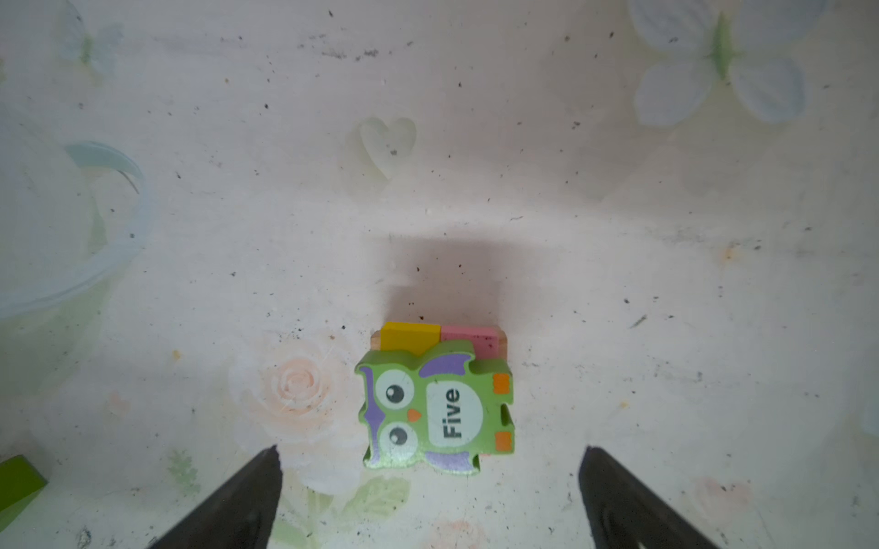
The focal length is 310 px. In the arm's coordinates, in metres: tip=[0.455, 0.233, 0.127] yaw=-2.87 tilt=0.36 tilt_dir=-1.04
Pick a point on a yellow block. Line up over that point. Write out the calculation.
Yellow block: pixel (413, 338)
Where the gripper would land: (437, 399)
Gap right in the image ≈ -0.014 m
Gap up in the image ≈ 0.021 m
Image right, in the arm's axes = (cos(yaw), sin(yaw)) = (cos(-2.87), sin(-2.87)) = (-0.963, -0.268)
Image up, in the arm's axes = (-sin(yaw), cos(yaw)) = (0.268, -0.963)
Move = gap right × image right + gap up × image up = -0.014 × (-0.963, -0.268) + 0.021 × (0.268, -0.963) = (0.019, -0.016) m
New position = tip + move = (0.455, 0.233) + (0.019, -0.016) = (0.474, 0.217) m
Length of the move = √(0.019² + (-0.016)²) = 0.025 m
Already lined up (within 0.02 m)? 0.025 ≥ 0.02, so no
